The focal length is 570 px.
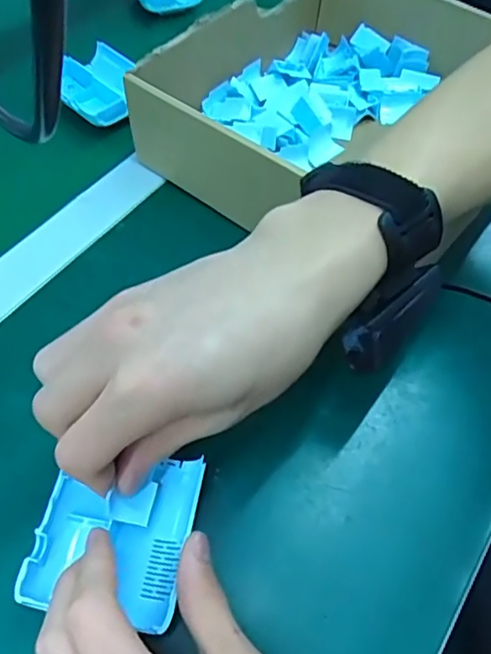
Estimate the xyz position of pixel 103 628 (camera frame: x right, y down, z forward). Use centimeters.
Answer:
(-5.1, 10.8, 20.2)

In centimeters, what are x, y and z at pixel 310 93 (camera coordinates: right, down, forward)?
(5.1, -18.4, 45.0)

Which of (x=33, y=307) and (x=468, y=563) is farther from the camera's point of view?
(x=33, y=307)

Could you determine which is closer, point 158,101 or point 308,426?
point 308,426

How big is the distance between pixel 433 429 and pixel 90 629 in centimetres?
21.0

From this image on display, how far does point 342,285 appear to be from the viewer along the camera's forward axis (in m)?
0.23

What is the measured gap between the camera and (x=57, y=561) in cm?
26.1

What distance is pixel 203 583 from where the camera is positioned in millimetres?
240

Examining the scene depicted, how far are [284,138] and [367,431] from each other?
22.8 centimetres

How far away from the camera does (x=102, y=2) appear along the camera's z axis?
0.62m

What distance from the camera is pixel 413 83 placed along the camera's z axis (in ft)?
1.55

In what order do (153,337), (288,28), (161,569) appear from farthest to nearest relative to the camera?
(288,28)
(161,569)
(153,337)

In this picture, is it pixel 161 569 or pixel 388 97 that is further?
pixel 388 97

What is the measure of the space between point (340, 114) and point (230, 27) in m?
0.11

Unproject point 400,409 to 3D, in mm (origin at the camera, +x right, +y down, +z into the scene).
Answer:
(89, 47, 329)

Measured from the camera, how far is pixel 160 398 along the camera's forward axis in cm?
20.9

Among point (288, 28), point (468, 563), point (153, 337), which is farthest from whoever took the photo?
point (288, 28)

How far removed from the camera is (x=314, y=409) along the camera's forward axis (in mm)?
322

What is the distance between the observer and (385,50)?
1.550 feet

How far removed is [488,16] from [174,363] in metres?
0.39

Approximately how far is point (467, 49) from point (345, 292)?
1.223 feet

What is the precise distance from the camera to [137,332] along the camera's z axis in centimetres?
21.4
